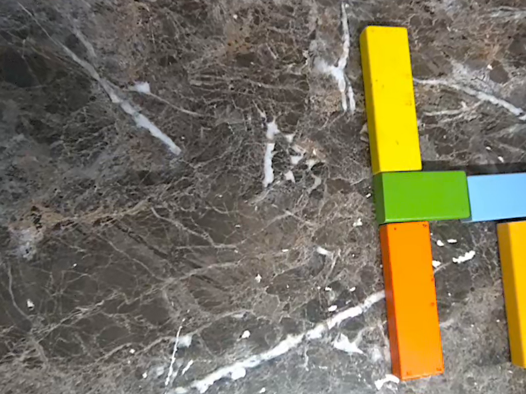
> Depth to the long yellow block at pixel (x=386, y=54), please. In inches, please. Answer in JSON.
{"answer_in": 11.5}
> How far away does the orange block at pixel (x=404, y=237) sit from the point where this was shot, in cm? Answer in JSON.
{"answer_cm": 28.1}
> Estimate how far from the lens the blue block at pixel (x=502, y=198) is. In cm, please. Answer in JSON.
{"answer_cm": 30.2}
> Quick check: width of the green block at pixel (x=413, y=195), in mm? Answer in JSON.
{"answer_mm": 30}
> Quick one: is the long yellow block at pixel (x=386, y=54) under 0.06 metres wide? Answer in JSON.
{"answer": true}
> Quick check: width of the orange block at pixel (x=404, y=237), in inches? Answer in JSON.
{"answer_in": 1.3}
